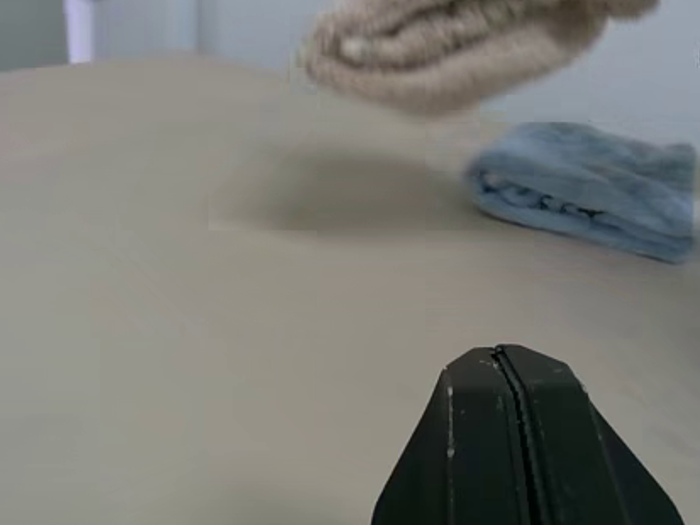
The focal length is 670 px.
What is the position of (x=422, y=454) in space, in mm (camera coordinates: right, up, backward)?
(7, -20, -67)

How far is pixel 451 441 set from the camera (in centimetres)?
6.6

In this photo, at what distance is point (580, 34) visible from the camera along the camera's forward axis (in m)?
0.263

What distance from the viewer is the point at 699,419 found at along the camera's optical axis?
9.25 inches

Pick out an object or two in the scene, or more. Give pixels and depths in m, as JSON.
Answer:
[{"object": "light blue cloth", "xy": [595, 190], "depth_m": 0.397}]

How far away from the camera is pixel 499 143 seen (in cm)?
44.4

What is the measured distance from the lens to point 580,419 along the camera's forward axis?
2.72 inches

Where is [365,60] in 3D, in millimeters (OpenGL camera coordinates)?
(7, 81, -276)

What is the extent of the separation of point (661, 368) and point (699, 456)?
5.8cm

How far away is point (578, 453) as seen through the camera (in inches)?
2.55

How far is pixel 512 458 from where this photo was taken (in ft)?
0.212

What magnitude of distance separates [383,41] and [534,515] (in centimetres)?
24.0

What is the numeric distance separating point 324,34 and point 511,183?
17.9 centimetres

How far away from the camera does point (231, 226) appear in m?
0.370
